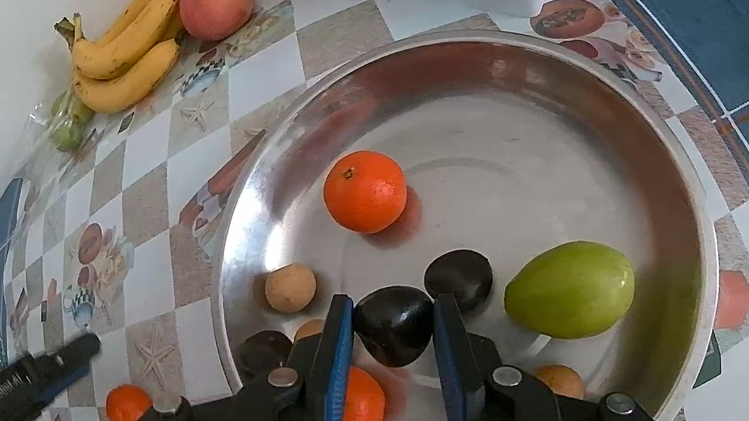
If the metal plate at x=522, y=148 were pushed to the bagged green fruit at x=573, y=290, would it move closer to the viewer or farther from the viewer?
Closer.

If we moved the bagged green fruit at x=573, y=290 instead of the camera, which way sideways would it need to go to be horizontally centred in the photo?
Left.

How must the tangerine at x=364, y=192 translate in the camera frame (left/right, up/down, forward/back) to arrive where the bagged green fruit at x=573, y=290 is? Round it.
Right: 8 cm, down: 4 cm and back: 4 cm.

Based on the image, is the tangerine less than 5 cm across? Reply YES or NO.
YES.

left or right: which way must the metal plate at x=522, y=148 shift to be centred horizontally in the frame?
Left.

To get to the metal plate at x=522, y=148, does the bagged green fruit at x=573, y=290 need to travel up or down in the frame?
Up.

